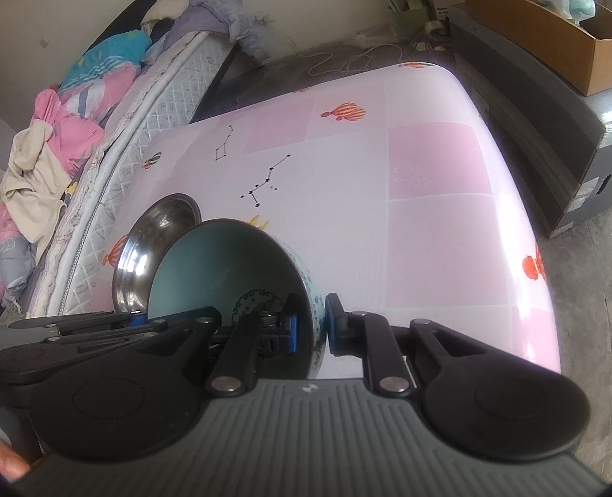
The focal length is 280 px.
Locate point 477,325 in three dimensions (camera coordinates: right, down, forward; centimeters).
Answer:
(12.1, 6.6, 17.4)

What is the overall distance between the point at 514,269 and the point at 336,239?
15.7 centimetres

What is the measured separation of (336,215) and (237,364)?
216 millimetres

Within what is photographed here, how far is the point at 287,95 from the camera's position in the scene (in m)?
0.416

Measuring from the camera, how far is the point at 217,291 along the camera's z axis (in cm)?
17.7

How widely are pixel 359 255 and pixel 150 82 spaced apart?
3.342 feet

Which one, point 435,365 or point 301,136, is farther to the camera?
point 301,136

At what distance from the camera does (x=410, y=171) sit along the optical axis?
257 millimetres

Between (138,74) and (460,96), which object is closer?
(460,96)

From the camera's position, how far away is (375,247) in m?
0.238

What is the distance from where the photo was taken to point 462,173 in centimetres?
23.3

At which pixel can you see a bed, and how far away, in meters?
(126, 115), 0.731 meters

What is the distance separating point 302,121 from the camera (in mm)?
361

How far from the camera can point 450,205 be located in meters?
0.225

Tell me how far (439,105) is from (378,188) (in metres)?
0.135

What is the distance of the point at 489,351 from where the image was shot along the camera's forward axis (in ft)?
0.206

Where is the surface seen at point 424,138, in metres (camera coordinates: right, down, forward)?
(0.118, -0.099, 0.268)

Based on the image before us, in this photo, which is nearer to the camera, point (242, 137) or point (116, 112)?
point (242, 137)
